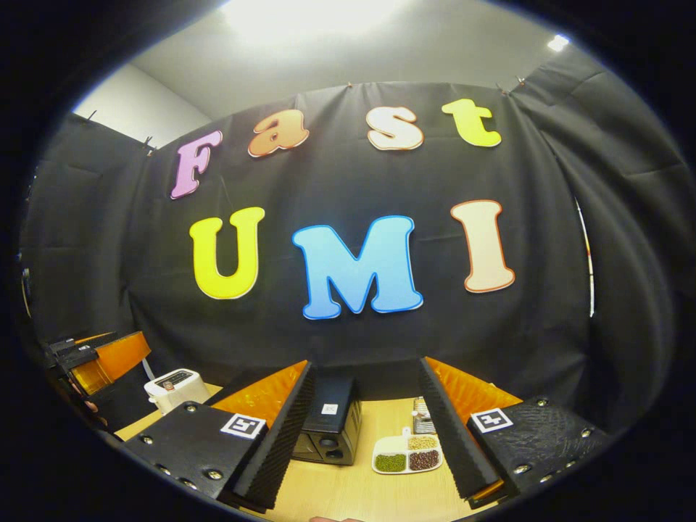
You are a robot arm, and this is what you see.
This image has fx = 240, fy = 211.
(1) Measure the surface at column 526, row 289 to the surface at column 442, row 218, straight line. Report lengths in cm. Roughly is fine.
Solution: roughly 37 centimetres
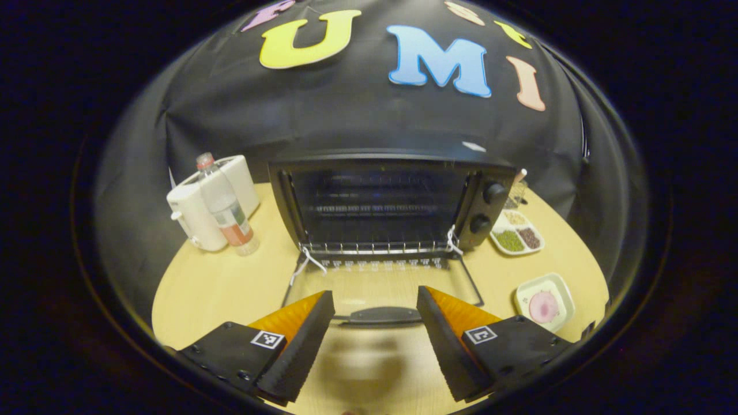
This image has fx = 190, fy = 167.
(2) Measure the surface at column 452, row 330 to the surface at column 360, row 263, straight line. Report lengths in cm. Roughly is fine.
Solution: roughly 24 centimetres
